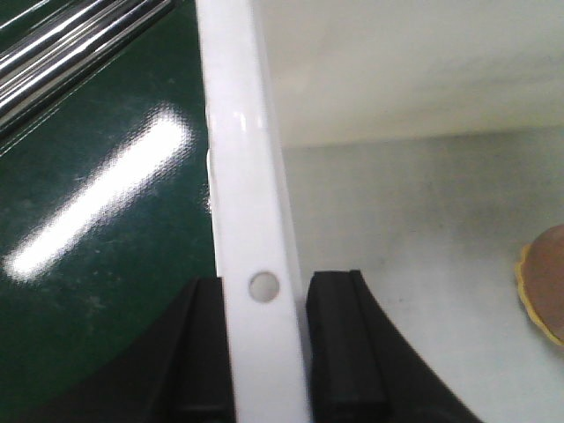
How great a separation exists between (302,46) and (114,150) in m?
0.214

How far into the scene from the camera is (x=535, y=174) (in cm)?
34.6

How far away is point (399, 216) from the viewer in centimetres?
32.3

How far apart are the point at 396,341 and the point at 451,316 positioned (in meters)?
0.245

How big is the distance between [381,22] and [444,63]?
6.5cm

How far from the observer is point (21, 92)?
0.366 m

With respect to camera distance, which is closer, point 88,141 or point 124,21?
point 88,141

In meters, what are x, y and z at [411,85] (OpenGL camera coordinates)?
(0.086, 0.065, -0.264)

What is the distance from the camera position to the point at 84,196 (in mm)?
339

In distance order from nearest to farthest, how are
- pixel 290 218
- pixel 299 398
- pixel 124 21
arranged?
pixel 299 398 → pixel 290 218 → pixel 124 21

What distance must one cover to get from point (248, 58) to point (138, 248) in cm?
24.4

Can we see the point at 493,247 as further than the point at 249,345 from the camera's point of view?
Yes

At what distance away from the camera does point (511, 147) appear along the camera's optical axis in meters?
0.350

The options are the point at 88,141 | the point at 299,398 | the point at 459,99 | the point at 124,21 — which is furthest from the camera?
the point at 124,21

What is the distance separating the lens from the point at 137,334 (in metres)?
0.306

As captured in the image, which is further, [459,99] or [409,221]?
[409,221]

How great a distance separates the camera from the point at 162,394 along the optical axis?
68 millimetres

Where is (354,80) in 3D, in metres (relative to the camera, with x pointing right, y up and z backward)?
(0.047, 0.063, -0.244)

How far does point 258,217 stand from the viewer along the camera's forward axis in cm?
9.9

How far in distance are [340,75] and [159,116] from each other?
0.622ft

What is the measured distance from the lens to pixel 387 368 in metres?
0.075

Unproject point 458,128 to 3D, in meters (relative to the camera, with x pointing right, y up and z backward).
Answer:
(0.145, 0.050, -0.337)

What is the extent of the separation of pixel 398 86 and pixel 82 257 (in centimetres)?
24.9
